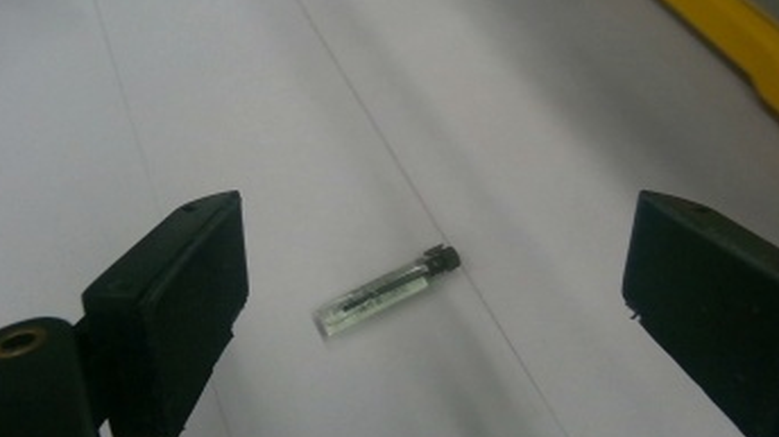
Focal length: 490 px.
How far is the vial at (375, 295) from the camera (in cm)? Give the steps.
True size ~ 5.3 cm
Endpoints: (318, 325), (457, 253)
Size in the image = sqrt((457 - 318)**2 + (325 - 253)**2) = 157 px
Distance from the camera = focal length * true size / size in the image = 490 * 5.3 / 157 = 16.5 cm
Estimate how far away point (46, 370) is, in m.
0.06
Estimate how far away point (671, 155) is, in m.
0.20
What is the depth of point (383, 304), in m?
0.17
